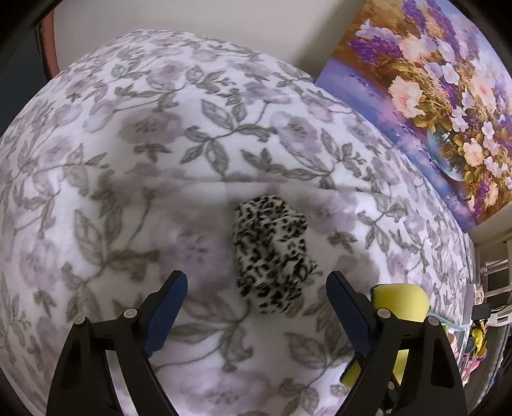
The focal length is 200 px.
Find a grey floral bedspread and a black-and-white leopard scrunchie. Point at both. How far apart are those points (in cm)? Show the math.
Grey floral bedspread: pixel (130, 162), depth ≈ 14.8 cm
Black-and-white leopard scrunchie: pixel (274, 263), depth ≈ 11.9 cm
Offset in the image plane ≈ 14.9 cm
Depth offset = 14.8 − 11.9 = 2.9 cm
Total distance = √(offset in the image plane² + depth offset²) = √(14.9² + 2.9²) = 15.2 cm
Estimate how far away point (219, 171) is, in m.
0.169
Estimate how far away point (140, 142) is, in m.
0.157
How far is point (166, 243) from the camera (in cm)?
13.7
